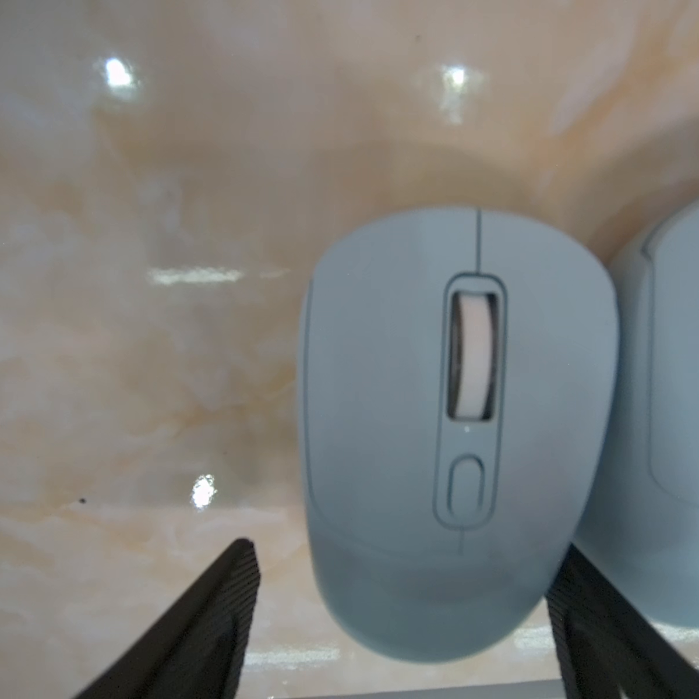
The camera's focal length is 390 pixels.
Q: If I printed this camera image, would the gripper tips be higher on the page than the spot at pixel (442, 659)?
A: Yes.
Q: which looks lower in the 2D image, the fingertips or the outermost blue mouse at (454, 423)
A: The fingertips are lower in the 2D image.
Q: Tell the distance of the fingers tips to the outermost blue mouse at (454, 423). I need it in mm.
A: About 50 millimeters straight-line.
